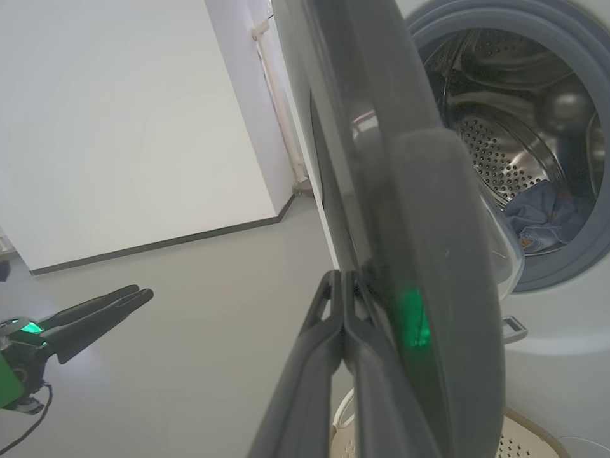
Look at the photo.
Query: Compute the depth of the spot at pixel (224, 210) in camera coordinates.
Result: 1.93 m.
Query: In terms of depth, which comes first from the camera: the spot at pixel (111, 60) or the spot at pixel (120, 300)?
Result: The spot at pixel (120, 300).
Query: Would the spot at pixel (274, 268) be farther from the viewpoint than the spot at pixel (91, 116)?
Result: No.
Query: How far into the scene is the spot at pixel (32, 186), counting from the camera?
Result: 2.15 m.
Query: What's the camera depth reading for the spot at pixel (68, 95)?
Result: 1.98 m.
